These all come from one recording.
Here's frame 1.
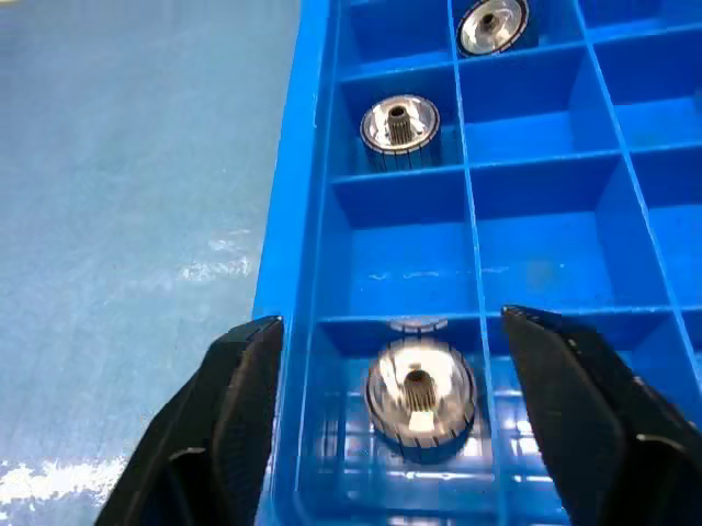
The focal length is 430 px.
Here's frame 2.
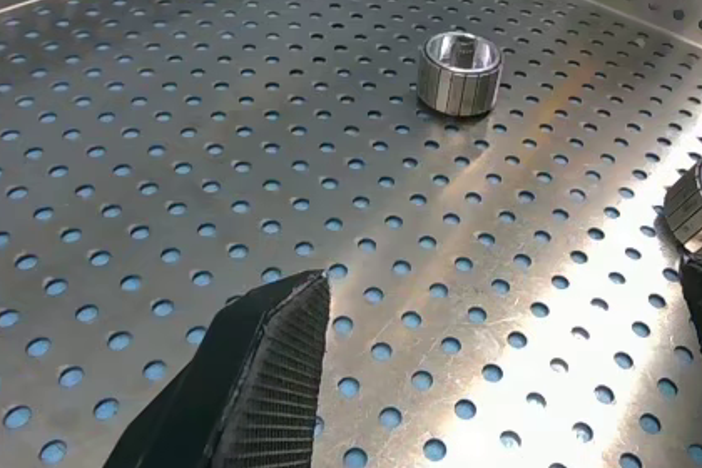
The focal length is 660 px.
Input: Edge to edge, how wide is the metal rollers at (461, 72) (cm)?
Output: 3.4 centimetres.
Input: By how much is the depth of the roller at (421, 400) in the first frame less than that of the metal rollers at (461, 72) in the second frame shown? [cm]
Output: 12.3 centimetres.
